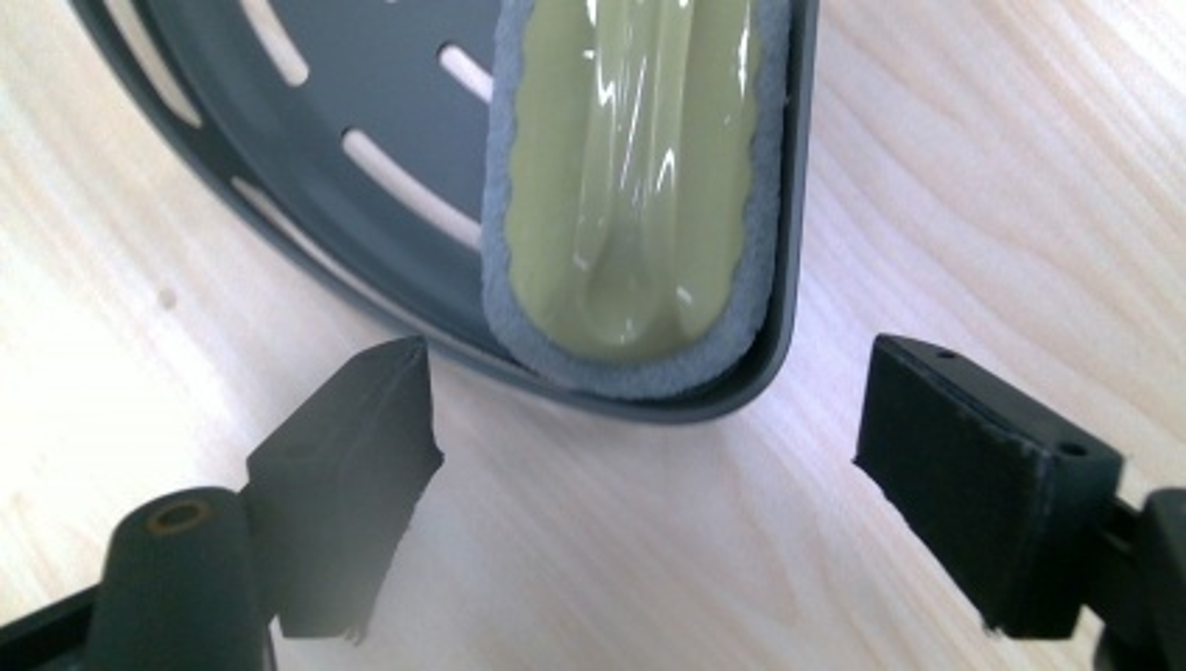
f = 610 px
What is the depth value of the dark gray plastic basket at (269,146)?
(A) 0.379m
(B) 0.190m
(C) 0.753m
B

